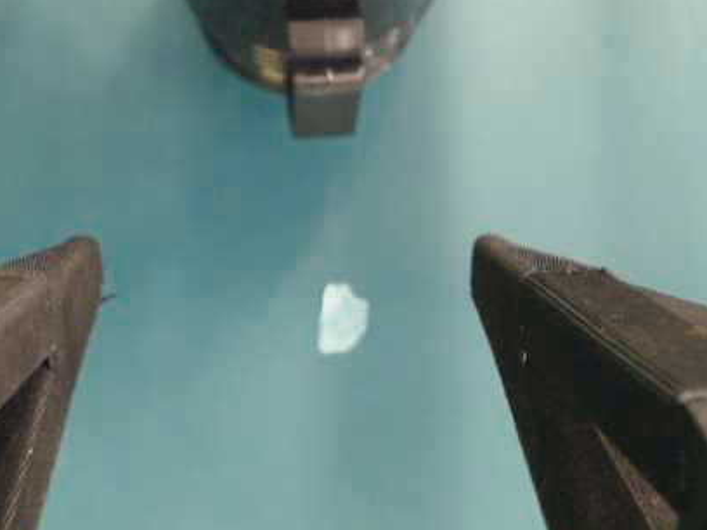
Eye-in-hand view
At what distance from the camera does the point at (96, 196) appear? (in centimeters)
Estimated at 29.2 centimeters.
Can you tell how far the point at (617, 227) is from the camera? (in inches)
Approximately 11.8 inches.
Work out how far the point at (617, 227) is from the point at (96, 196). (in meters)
Around 0.140 meters, point to point.
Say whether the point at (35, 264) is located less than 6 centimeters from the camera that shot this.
no
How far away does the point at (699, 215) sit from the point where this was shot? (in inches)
The camera is 11.9 inches from the point at (699, 215).
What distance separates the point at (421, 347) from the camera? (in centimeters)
Somewhere near 28.7 centimeters.
